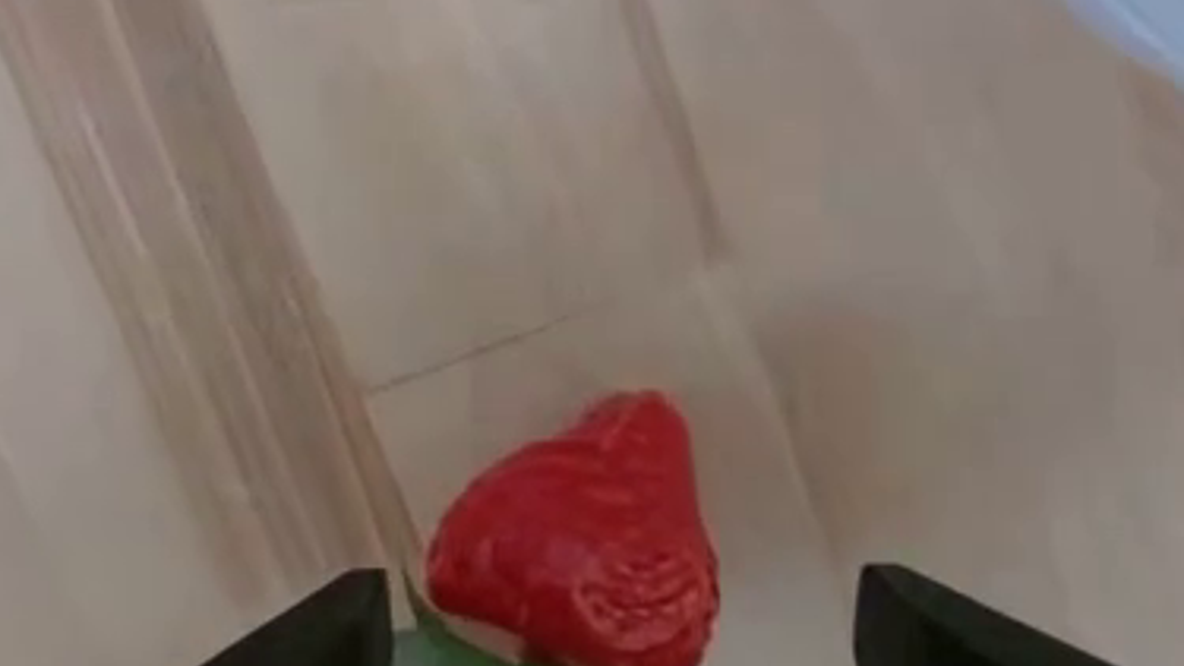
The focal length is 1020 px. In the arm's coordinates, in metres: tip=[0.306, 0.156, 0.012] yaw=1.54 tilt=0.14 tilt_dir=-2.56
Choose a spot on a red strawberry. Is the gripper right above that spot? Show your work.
Red strawberry: pixel (569, 560)
Spot straight below the gripper: (619, 605)
Error right in the image ≈ -0.004 m
Error up in the image ≈ 0.009 m
Image right, in the arm's axes = (cos(yaw), sin(yaw)) = (cos(1.54), sin(1.54)) = (0.031, 1.000)
Image up, in the arm's axes = (-sin(yaw), cos(yaw)) = (-1.000, 0.031)
Move = error right * image right + error up * image up = -0.004 * (0.031, 1.000) + 0.009 * (-1.000, 0.031) = (-0.009, -0.004) m
New position = tip + move = (0.306, 0.156) + (-0.009, -0.004) = (0.297, 0.152) m
Distance to move = sqrt((-0.009)^2 + (-0.004)^2) = 0.010 m
Lined up (within 0.02 m)? 0.010 < 0.02, so yes
